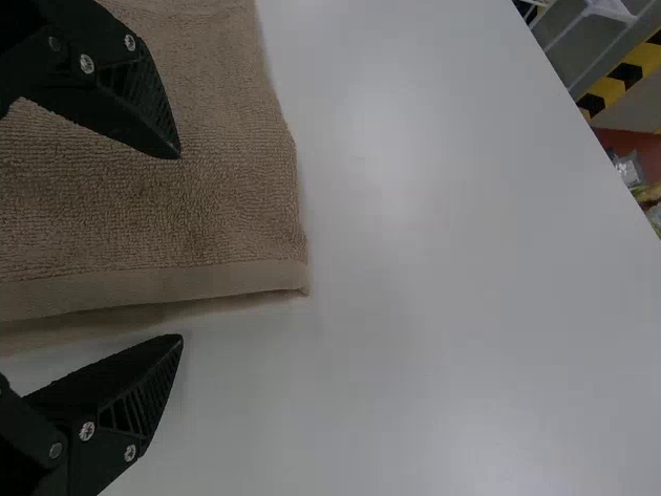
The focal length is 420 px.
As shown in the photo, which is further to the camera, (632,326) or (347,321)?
(632,326)

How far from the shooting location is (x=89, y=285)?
18.5 cm

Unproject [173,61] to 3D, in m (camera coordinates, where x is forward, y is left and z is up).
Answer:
(0.251, 0.096, 0.114)

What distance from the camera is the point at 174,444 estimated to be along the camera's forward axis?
0.581 feet

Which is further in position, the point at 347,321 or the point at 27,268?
the point at 347,321

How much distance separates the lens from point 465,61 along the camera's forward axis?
1.316 ft

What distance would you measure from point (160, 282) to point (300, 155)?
0.126m

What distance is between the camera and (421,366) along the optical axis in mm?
233

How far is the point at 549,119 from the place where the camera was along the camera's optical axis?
0.405m

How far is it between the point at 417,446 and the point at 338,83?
25.8 cm

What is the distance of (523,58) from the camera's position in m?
0.444

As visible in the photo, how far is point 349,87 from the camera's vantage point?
1.061 ft

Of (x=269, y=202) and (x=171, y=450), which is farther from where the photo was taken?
(x=269, y=202)

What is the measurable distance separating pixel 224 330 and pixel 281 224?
6.5 centimetres

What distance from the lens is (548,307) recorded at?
0.287m

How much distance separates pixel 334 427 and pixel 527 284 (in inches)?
6.90

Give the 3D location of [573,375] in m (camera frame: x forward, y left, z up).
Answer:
(0.266, -0.159, -0.084)

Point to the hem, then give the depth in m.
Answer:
[154, 289], 0.196 m
